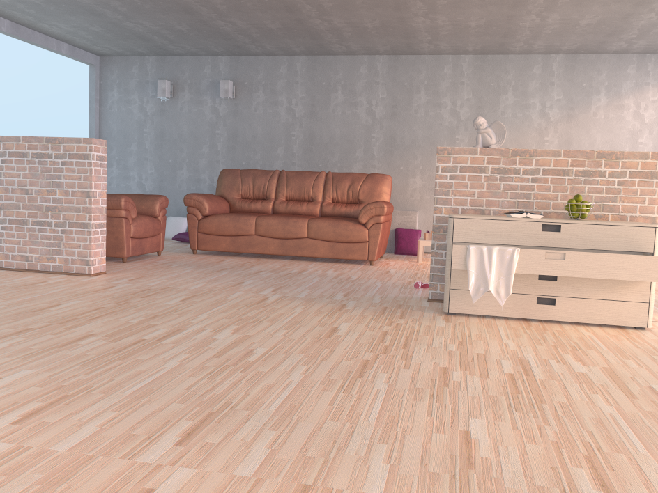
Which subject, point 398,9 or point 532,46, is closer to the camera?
point 398,9

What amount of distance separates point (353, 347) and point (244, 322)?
2.37 ft

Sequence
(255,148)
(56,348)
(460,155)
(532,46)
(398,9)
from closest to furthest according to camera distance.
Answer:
(56,348) < (460,155) < (398,9) < (532,46) < (255,148)

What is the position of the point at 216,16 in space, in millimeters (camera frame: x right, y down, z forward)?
(-1152, -2356, 6313)

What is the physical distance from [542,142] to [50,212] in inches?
218

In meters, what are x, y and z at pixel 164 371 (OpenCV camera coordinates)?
(-0.64, 0.48, 2.39)

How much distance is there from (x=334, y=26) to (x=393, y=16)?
0.74m

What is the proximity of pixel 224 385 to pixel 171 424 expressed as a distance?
1.32ft

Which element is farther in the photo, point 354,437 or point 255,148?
point 255,148

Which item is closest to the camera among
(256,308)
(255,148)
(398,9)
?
(256,308)

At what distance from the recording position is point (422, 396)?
7.28 feet

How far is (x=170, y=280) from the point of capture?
15.5 ft

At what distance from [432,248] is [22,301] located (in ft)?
8.53

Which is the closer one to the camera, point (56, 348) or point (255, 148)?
point (56, 348)

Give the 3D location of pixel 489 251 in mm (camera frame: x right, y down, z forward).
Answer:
(902, 29, 3477)

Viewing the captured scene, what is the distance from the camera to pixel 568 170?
13.1 ft

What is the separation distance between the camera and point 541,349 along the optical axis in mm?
3010

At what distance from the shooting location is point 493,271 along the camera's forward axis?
11.4 feet

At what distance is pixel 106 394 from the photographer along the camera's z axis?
2103mm

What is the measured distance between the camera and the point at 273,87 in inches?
318

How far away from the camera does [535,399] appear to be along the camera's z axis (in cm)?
224

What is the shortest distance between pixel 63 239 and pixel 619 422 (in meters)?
4.11

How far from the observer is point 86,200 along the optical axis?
4.71 m
